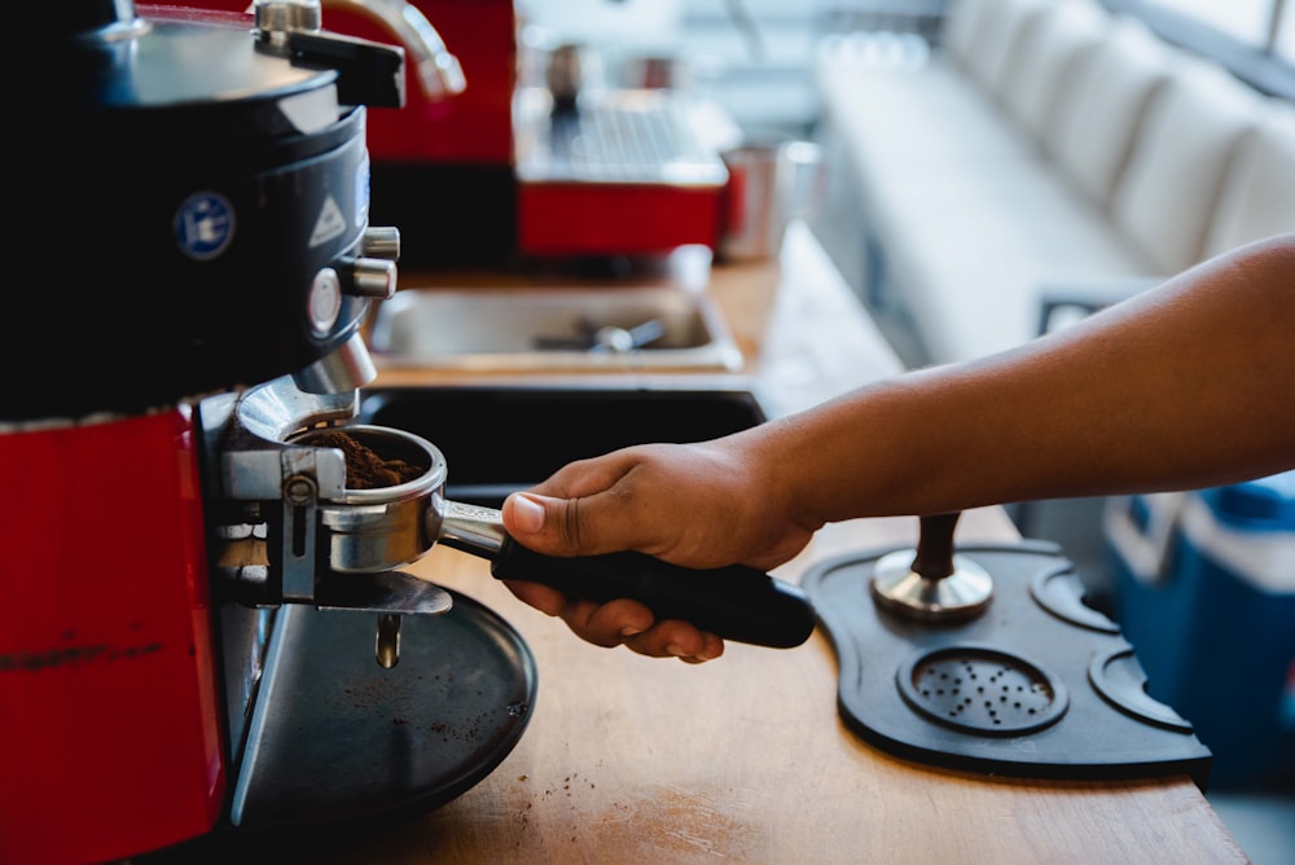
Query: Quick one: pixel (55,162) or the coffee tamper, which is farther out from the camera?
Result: coffee tamper
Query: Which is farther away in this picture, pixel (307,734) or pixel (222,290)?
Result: pixel (307,734)
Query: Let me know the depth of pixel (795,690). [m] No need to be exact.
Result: 0.86
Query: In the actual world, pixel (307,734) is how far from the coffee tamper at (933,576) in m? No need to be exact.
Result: 0.31
